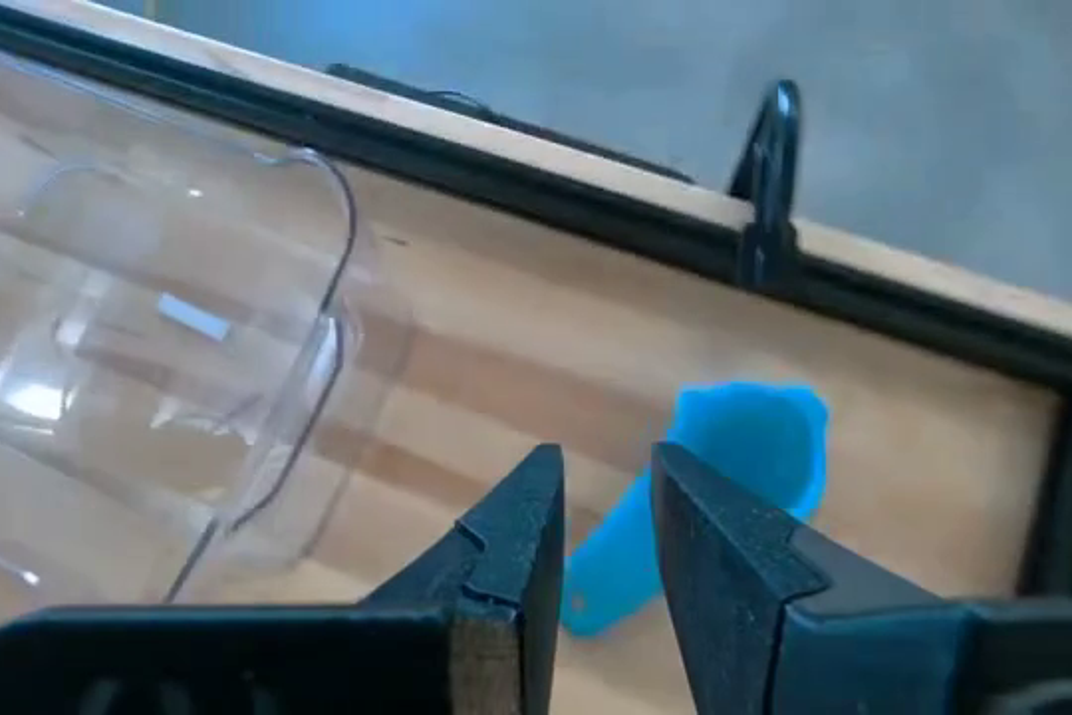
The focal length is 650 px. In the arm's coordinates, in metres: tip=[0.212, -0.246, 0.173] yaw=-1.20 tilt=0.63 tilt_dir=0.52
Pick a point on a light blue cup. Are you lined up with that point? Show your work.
Light blue cup: pixel (749, 426)
Where the gripper would land, going straight down: (620, 505)
Offset right in the picture ≈ 0.052 m
Offset up in the picture ≈ 0.030 m
Picture right, in the arm's axes = (cos(yaw), sin(yaw)) = (cos(-1.20), sin(-1.20)) = (0.362, -0.932)
Picture up, in the arm's axes = (-sin(yaw), cos(yaw)) = (0.932, 0.362)
Move = offset right * picture right + offset up * picture up = 0.052 * (0.362, -0.932) + 0.030 * (0.932, 0.362) = (0.047, -0.038) m
Target = tip + move = (0.212, -0.246) + (0.047, -0.038) = (0.259, -0.284) m
Distance to move = sqrt(0.047^2 + (-0.038)^2) = 0.060 m
Lined up (within 0.02 m)? 0.060 >= 0.02, so no
